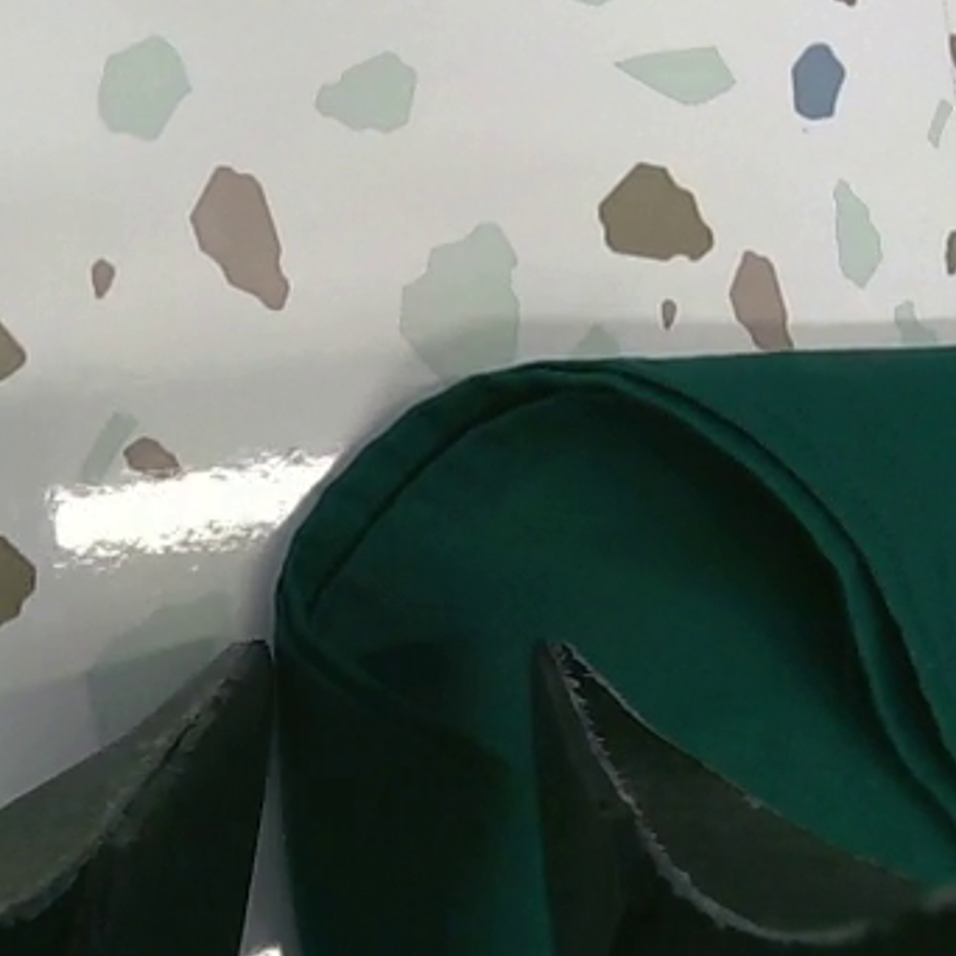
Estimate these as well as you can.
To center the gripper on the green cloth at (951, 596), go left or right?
I'd say right.
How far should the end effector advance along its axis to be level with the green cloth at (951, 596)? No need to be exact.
About 3 centimetres, forward only.
